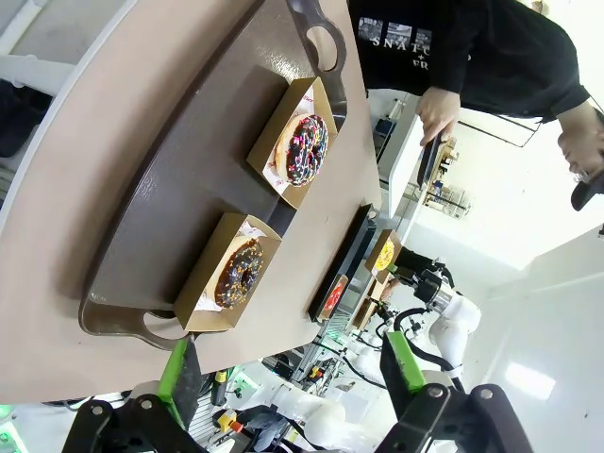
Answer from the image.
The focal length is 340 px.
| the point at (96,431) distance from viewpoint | 7 cm |
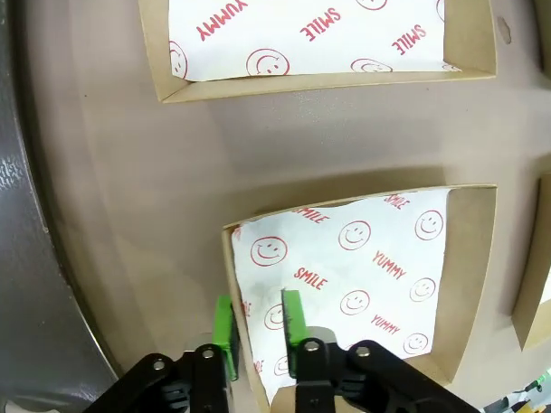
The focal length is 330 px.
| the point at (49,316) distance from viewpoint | 16 cm |
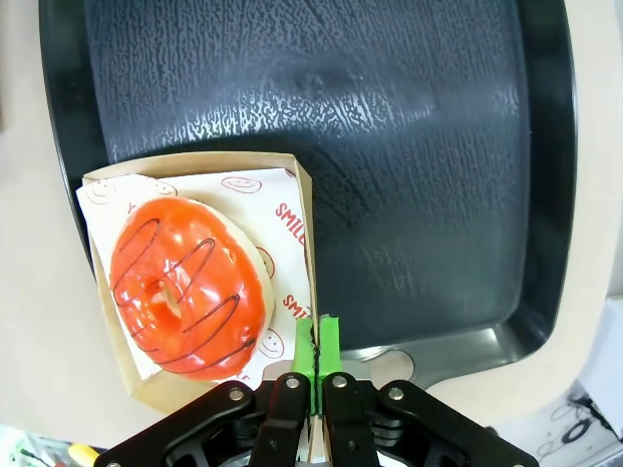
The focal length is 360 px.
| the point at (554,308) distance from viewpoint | 20 cm |
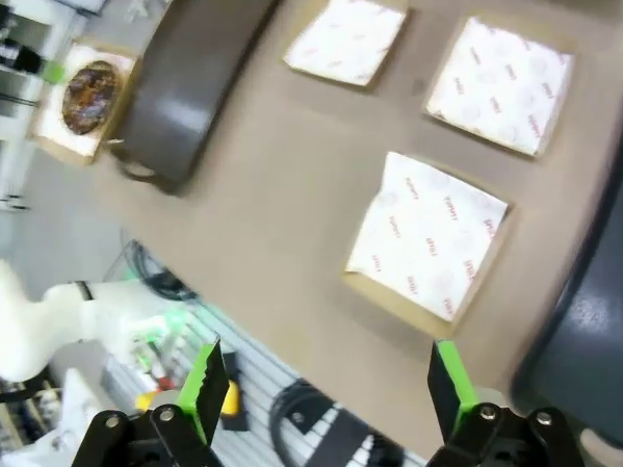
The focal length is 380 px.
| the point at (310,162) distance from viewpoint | 44 cm |
